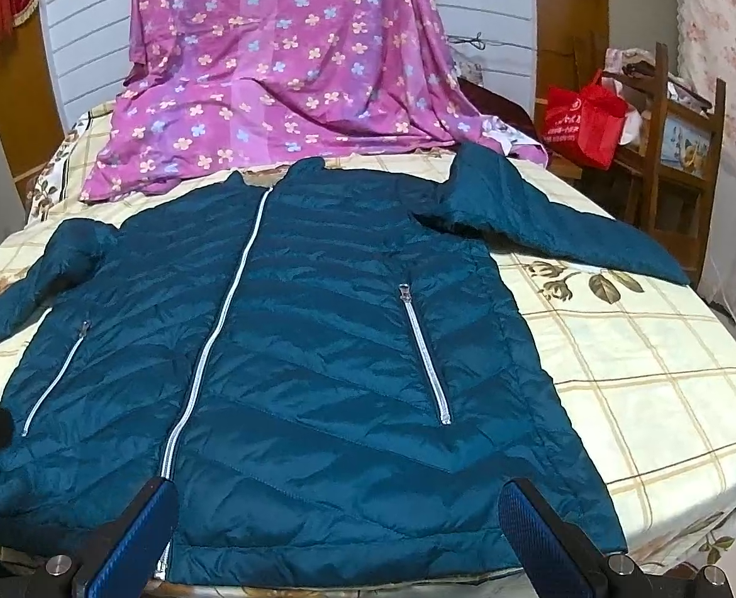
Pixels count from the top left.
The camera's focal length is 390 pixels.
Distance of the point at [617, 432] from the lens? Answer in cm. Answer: 24.8 cm
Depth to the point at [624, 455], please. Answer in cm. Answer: 23.1 cm
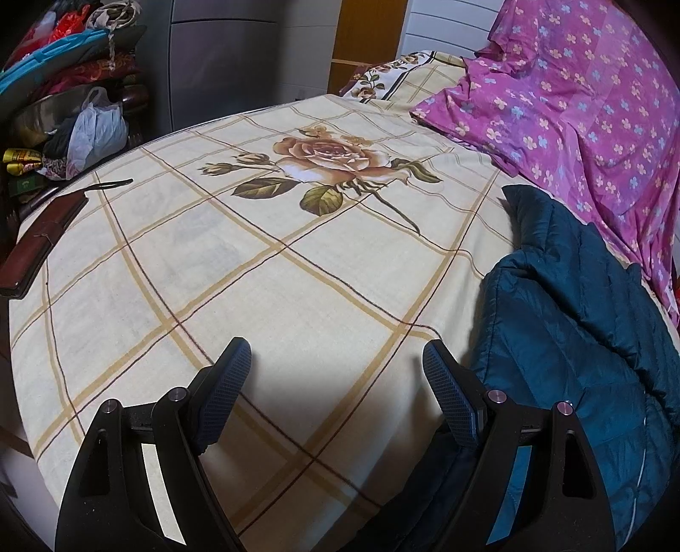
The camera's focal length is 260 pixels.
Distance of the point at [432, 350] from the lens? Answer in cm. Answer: 10.3 cm
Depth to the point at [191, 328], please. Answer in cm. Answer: 13.4 cm
